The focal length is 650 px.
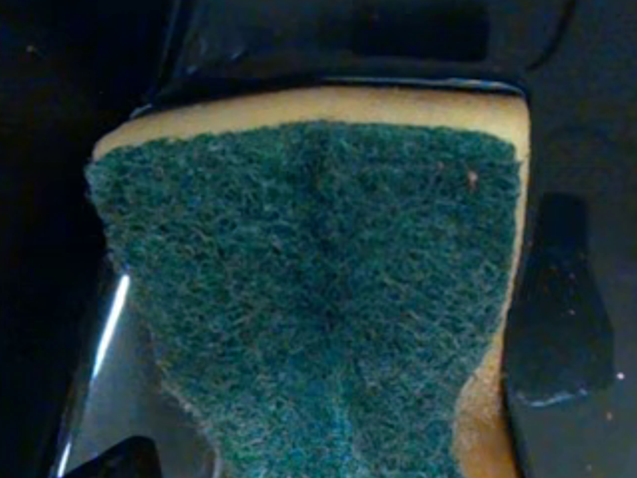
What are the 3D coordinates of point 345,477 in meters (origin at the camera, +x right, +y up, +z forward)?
(0.004, -0.033, 0.089)

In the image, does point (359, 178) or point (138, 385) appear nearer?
point (359, 178)

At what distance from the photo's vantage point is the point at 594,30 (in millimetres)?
97

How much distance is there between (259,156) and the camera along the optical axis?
8.1cm

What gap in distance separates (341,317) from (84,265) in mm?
45

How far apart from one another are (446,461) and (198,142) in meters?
0.053

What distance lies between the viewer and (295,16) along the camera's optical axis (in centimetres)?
10.1

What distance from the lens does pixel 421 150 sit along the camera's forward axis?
77 millimetres

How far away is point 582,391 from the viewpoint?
0.112 metres

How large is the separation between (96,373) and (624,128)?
0.320 ft

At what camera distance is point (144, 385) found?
0.381ft

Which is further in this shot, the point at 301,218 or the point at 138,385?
the point at 138,385

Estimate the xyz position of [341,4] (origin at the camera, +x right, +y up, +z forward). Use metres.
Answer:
(0.004, 0.036, 0.100)

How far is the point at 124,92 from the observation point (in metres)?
0.101

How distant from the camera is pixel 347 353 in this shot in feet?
0.282
